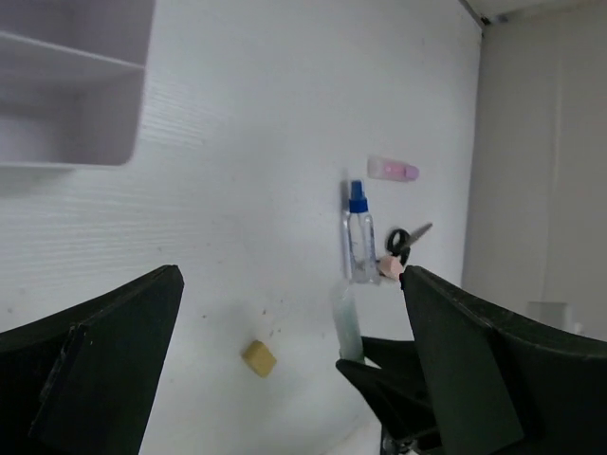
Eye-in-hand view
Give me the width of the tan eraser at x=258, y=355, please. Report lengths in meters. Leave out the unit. 0.024
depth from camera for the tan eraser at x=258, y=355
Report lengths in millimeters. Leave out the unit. 357
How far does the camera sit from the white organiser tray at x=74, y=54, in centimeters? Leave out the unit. 15.3
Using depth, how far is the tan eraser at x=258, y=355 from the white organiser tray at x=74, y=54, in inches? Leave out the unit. 11.2
